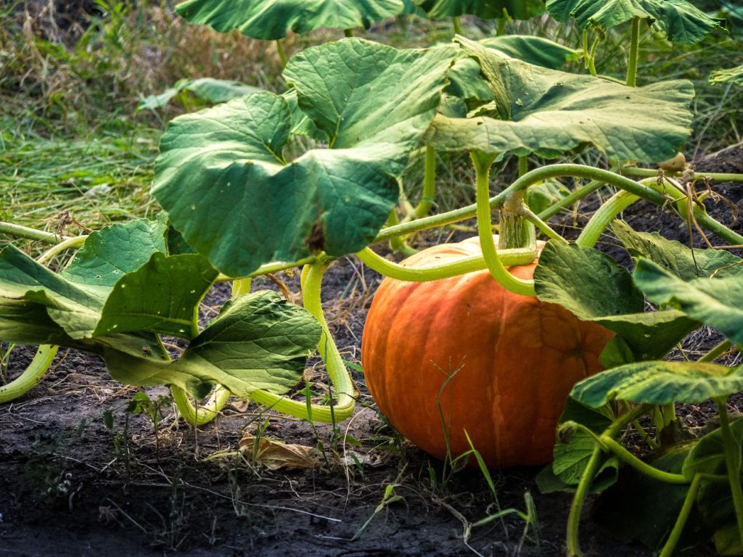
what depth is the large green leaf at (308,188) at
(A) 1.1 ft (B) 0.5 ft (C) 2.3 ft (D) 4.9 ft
(D)
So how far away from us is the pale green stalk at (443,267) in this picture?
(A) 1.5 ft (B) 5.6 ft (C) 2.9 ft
(B)
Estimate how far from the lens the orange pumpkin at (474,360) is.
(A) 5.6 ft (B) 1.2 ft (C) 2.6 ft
(A)
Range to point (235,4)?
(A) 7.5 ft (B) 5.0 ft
(A)
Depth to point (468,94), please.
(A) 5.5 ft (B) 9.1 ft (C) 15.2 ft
(A)
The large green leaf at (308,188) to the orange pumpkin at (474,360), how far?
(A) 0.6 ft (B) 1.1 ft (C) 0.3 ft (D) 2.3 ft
(B)
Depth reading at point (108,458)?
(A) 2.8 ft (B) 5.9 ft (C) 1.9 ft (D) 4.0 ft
(B)
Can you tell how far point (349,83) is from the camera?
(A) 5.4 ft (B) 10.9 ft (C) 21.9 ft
(A)
